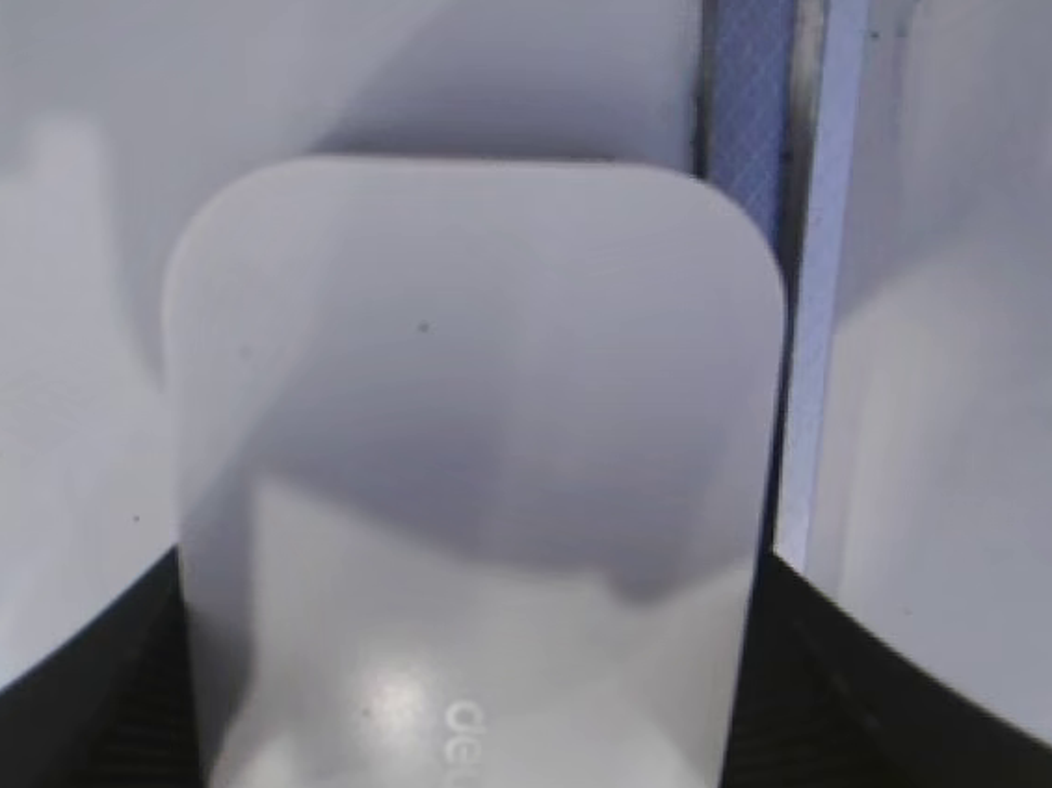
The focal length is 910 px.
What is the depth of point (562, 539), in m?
0.097
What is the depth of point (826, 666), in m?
0.084
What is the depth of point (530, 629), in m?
0.100
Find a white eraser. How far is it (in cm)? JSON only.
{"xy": [467, 499], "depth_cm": 9.6}
